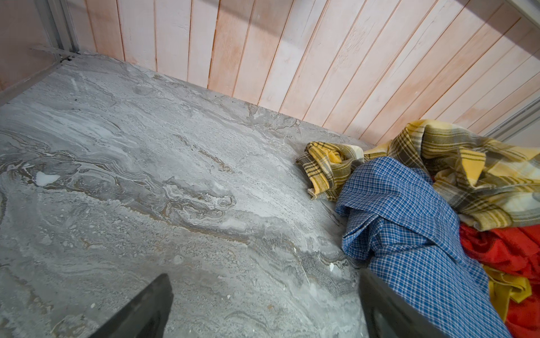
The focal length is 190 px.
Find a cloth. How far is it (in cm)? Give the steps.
Position in the image: (329, 161)
Edge pixels: (326, 199), (331, 143)
Apparent size = √((331 - 326)² + (199 - 143)²) = 56 px
Actual size ≈ 11.2 cm
Distance from the camera = focal length × actual size / apparent size = 190 × 11.2 / 56 = 38.0 cm
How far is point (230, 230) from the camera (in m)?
0.264
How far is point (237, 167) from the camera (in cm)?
33.9
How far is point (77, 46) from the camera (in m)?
0.403
